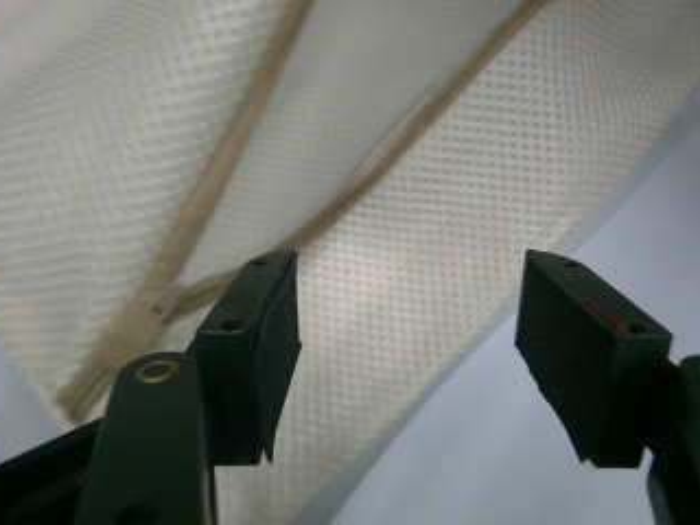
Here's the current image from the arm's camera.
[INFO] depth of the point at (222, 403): 7 cm
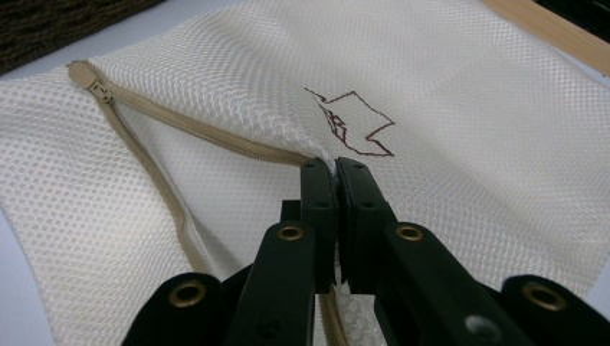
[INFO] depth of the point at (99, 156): 17 cm
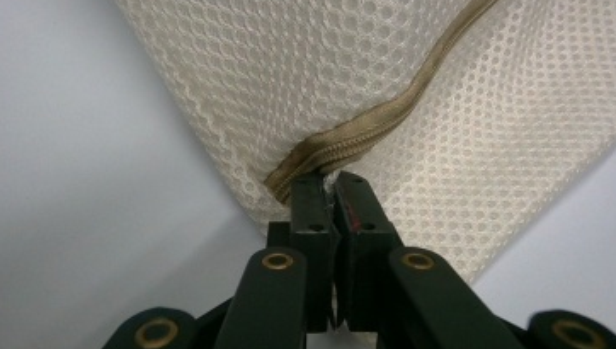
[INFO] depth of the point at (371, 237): 8 cm
